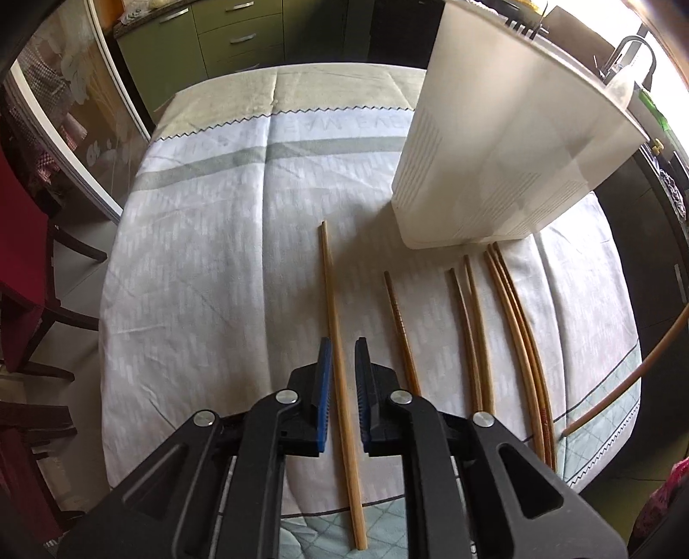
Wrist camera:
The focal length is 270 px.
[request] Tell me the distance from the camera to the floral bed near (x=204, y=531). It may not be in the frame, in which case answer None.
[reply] None
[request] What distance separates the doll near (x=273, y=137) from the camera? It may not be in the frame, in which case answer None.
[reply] None
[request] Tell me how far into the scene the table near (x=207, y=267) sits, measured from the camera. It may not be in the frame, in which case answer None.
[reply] 17.4 centimetres.
